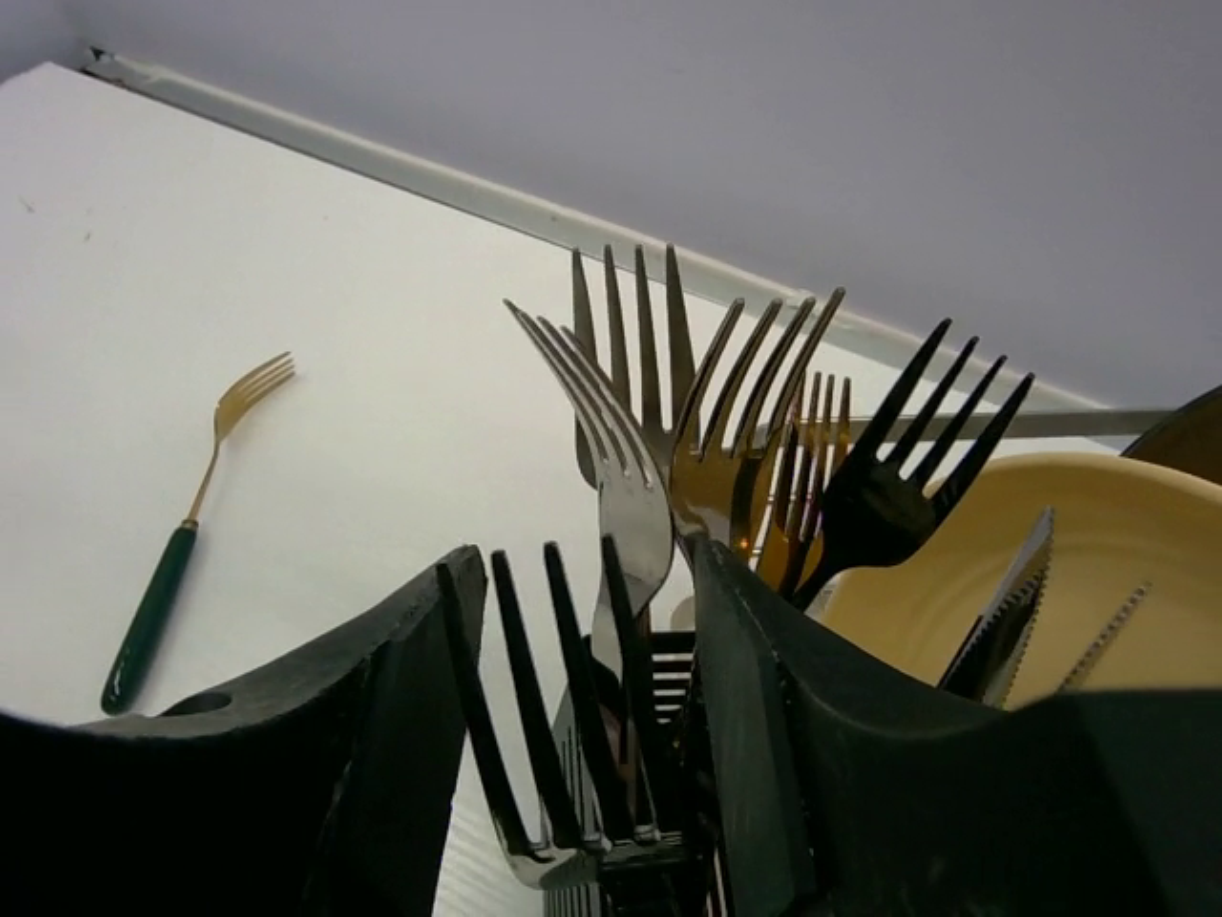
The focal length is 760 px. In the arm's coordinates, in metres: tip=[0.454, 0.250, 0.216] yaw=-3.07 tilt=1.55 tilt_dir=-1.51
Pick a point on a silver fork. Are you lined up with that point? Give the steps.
Silver fork: pixel (634, 507)
Going straight down, the gripper lands at: (571, 814)
Offset right in the image ≈ 0.009 m
Offset up in the image ≈ 0.012 m
Image right, in the arm's axes = (cos(yaw), sin(yaw)) = (cos(-3.07), sin(-3.07)) = (-0.997, -0.072)
Image up, in the arm's axes = (-sin(yaw), cos(yaw)) = (0.072, -0.997)
Move = offset right × image right + offset up × image up = 0.009 × (-0.997, -0.072) + 0.012 × (0.072, -0.997) = (-0.008, -0.013) m
New position = tip + move = (0.454, 0.250) + (-0.008, -0.013) = (0.446, 0.237) m
Length of the move = √((-0.008)² + (-0.013)²) = 0.015 m
Lined up (within 0.02 m)? 0.015 < 0.02, so yes
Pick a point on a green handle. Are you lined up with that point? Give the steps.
Green handle: pixel (138, 650)
Going straight down, the gripper lands at: (571, 814)
Offset right in the image ≈ -0.184 m
Offset up in the image ≈ 0.059 m
Image right, in the arm's axes = (cos(yaw), sin(yaw)) = (cos(-3.07), sin(-3.07)) = (-0.997, -0.072)
Image up, in the arm's axes = (-sin(yaw), cos(yaw)) = (0.072, -0.997)
Move = offset right × image right + offset up × image up = -0.184 × (-0.997, -0.072) + 0.059 × (0.072, -0.997) = (0.188, -0.046) m
New position = tip + move = (0.454, 0.250) + (0.188, -0.046) = (0.642, 0.204) m
Length of the move = √(0.188² + (-0.046)²) = 0.194 m
Lined up (within 0.02 m)? 0.194 ≥ 0.02, so no
